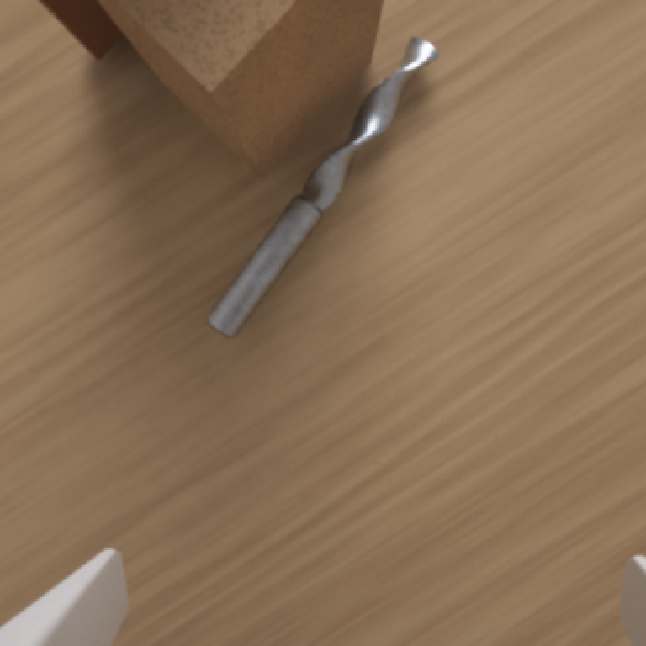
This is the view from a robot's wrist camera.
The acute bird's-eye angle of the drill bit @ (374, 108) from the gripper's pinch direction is 53 degrees.
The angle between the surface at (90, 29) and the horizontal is 75 degrees.
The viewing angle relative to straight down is 4 degrees.
